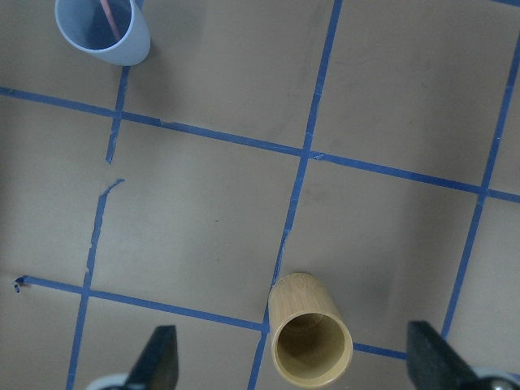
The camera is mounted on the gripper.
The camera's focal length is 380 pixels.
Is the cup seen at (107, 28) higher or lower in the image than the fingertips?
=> Higher.
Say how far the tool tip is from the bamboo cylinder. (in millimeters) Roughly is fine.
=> 332 millimetres.
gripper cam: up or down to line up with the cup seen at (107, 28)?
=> Up.
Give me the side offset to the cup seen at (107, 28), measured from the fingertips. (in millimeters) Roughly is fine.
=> Left by 200 millimetres.
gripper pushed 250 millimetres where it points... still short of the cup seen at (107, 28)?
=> Yes.
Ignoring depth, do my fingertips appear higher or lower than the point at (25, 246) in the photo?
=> Lower.
